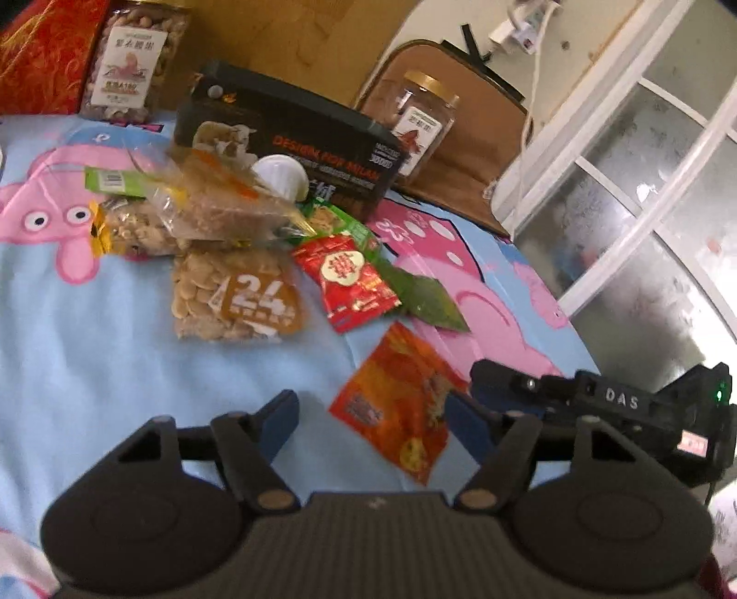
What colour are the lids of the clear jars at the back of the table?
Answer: The lids of the jars are gold.
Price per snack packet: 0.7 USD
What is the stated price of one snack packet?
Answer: 0.7 USD
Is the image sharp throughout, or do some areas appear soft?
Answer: Some areas appear soft and slightly blurred, so the image is not sharp throughout.
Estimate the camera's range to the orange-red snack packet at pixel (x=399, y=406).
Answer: 7.2 inches
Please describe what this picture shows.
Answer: A black gripper is positioned over a cloth-covered table holding several packaged snacks, clear jars and a box, with a paned window to the right.
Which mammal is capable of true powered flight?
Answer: The bat is the mammal capable of true powered flight.
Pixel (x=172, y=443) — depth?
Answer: 2.8 inches
